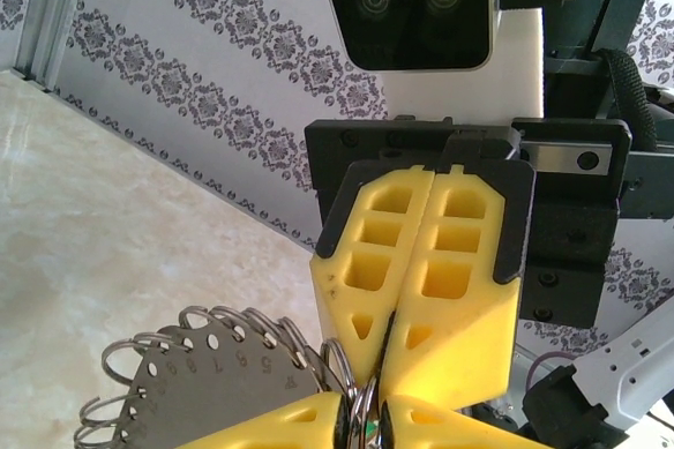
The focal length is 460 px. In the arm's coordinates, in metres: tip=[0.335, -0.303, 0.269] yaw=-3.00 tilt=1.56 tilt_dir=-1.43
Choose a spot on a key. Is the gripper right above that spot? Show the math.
Key: at (357, 441)
Where the gripper would land: (365, 415)
Gap right in the picture ≈ 0.000 m
Gap up in the picture ≈ -0.004 m
Picture right, in the arm's axes = (cos(yaw), sin(yaw)) = (cos(-3.00), sin(-3.00)) = (-0.990, -0.141)
Picture up, in the arm's axes = (-sin(yaw), cos(yaw)) = (0.141, -0.990)
Move = gap right × picture right + gap up × picture up = 0.000 × (-0.990, -0.141) + (-0.004) × (0.141, -0.990) = (-0.001, 0.004) m
Goal = tip + move = (0.335, -0.303) + (-0.001, 0.004) = (0.334, -0.299) m
Length of the move = √((-0.001)² + 0.004²) = 0.004 m
Lined up (within 0.02 m)? 0.004 < 0.02, so yes
